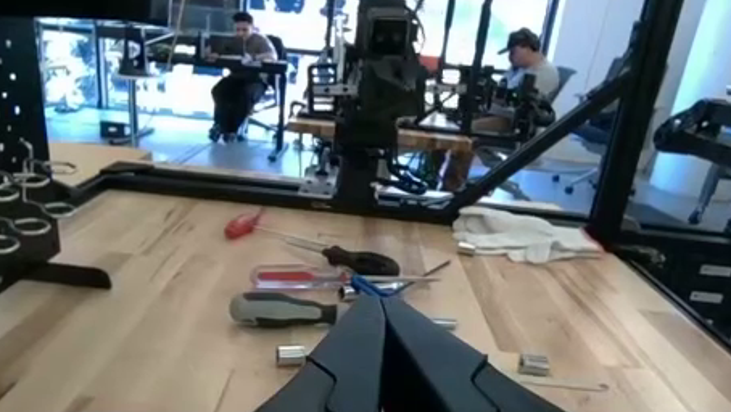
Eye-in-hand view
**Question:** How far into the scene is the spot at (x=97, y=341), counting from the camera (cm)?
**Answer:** 34.3 cm

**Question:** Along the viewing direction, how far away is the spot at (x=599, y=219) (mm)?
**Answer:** 730 mm

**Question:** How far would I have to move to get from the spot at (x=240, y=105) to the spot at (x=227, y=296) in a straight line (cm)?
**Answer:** 333.7 cm

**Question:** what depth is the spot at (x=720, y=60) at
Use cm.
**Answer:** 358.3 cm

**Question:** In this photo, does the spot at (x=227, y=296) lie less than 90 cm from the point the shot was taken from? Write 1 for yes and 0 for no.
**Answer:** 1

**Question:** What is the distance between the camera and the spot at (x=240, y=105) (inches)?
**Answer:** 140.9 in

